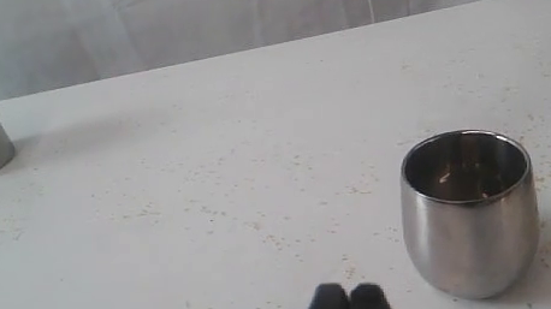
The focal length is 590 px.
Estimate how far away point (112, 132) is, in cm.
58.7
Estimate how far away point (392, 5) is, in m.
0.779
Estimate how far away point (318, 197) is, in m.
0.428
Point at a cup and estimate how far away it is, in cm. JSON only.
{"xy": [470, 212], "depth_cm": 28.3}
